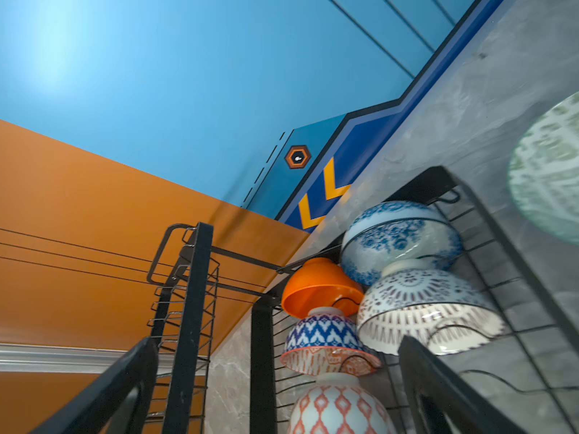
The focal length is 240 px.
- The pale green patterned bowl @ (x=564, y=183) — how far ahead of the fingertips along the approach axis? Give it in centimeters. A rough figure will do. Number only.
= 13
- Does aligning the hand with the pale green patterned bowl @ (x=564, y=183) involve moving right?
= yep
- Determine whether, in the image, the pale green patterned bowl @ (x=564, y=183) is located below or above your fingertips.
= above
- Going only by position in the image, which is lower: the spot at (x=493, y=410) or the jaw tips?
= the spot at (x=493, y=410)
